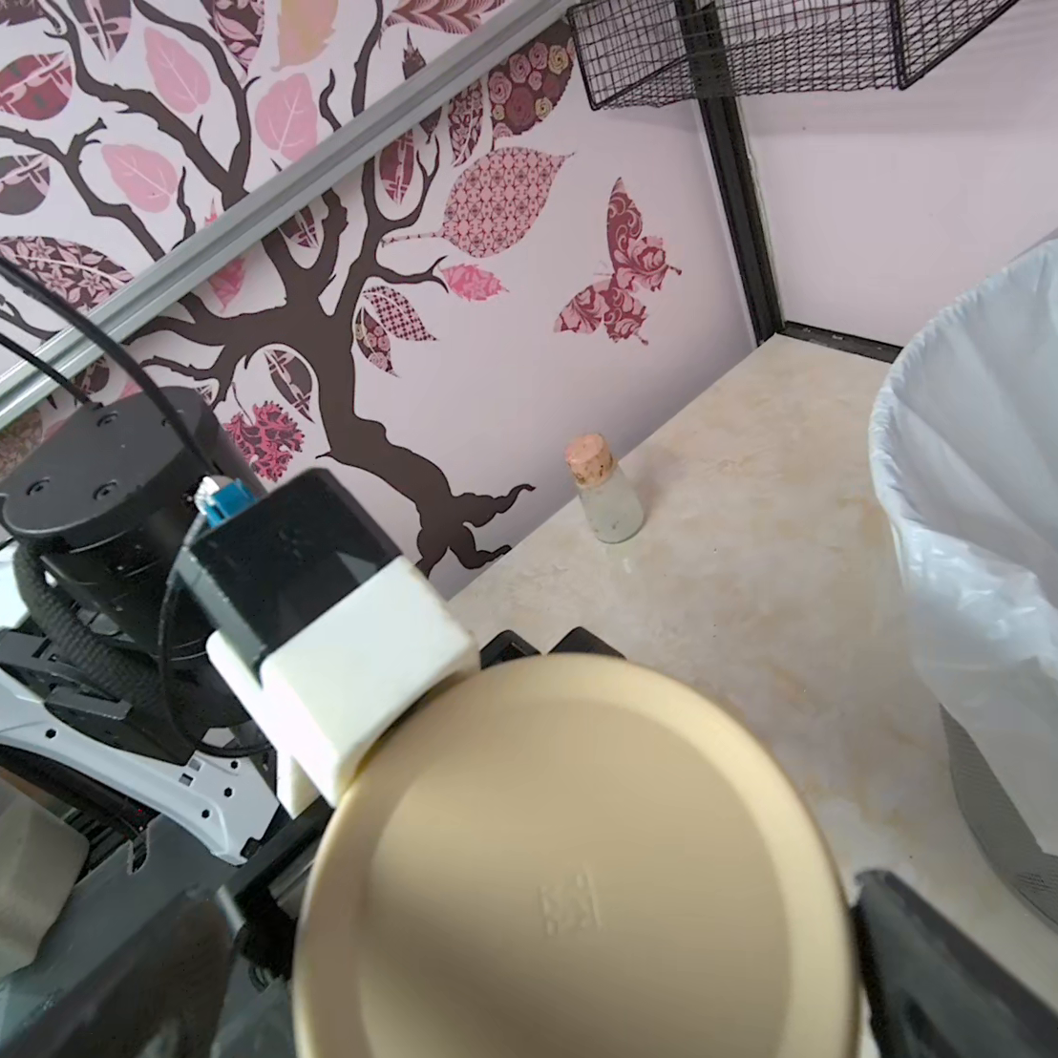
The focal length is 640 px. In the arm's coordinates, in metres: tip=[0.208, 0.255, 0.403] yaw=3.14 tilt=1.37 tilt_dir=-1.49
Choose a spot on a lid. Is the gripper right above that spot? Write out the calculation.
Lid: at (578, 894)
Going straight down, the gripper lands at: (543, 917)
Error right in the image ≈ 0.007 m
Error up in the image ≈ 0.001 m
Image right, in the arm's axes = (cos(yaw), sin(yaw)) = (cos(3.14), sin(3.14)) = (-1.000, 0.002)
Image up, in the arm's axes = (-sin(yaw), cos(yaw)) = (-0.002, -1.000)
Move = error right × image right + error up × image up = 0.007 × (-1.000, 0.002) + 0.001 × (-0.002, -1.000) = (-0.007, -0.001) m
Target = tip + move = (0.208, 0.255) + (-0.007, -0.001) = (0.201, 0.254) m
Distance to move = √((-0.007)² + (-0.001)²) = 0.007 m
Lined up (within 0.02 m)? 0.007 < 0.02, so yes
